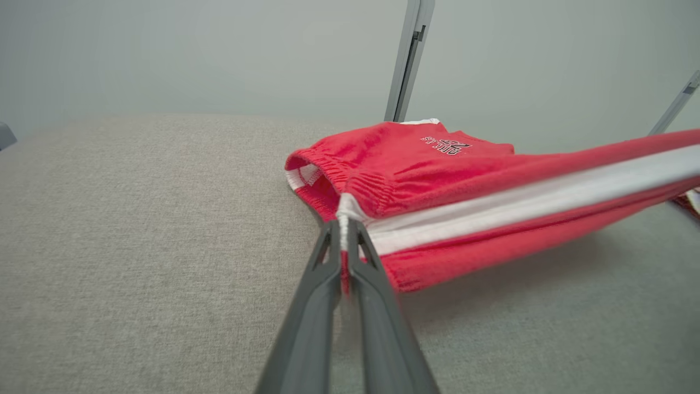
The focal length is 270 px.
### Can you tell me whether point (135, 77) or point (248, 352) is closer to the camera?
Point (248, 352).

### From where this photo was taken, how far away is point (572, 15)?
57.8 cm.

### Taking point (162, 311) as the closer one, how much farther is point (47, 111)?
38.2 cm.

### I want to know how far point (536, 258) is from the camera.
22.4 cm.

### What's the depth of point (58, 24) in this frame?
44.5 cm.

